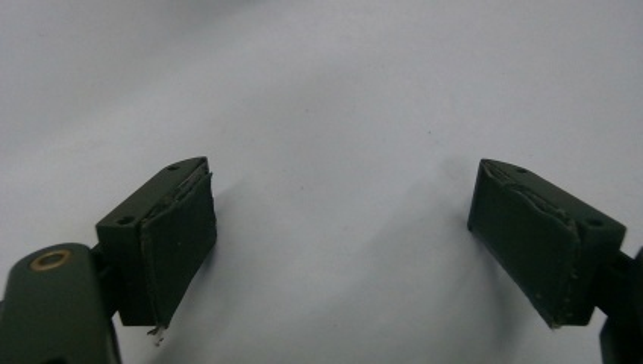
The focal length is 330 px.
Q: the depth at pixel (607, 144)?
A. 25.4 centimetres
B. 11.8 centimetres
C. 54.4 centimetres
D. 5.5 centimetres
A: B.
Q: how far between pixel (176, 348) and pixel (607, 144)
A. 15.7 centimetres
B. 8.0 centimetres
C. 2.1 centimetres
D. 4.0 centimetres
A: A.
Q: what depth is pixel (363, 152) at
A. 43.2 centimetres
B. 11.5 centimetres
C. 22.3 centimetres
A: B.
Q: From the camera, how far is pixel (517, 100)?
A. 20.0 centimetres
B. 12.6 centimetres
A: B.
